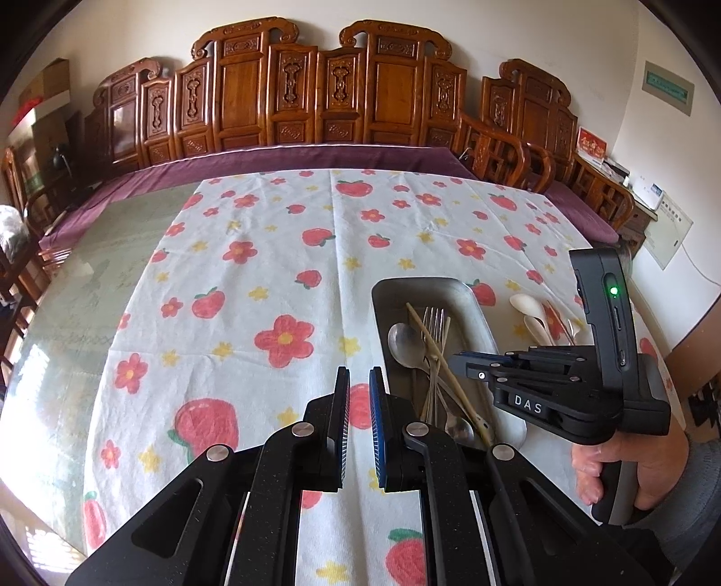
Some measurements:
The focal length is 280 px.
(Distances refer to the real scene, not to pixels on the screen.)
What's the straight distance from point (x=527, y=276) over to point (x=570, y=419)? -> around 380 millimetres
Determine the distance from point (x=498, y=328) to point (x=354, y=466). -> around 254 millimetres
Using depth, how far is point (x=439, y=248) from point (x=394, y=290)? -> around 176 millimetres
How much extra depth does point (x=527, y=276) have over point (x=498, y=328)? -> around 80 millimetres
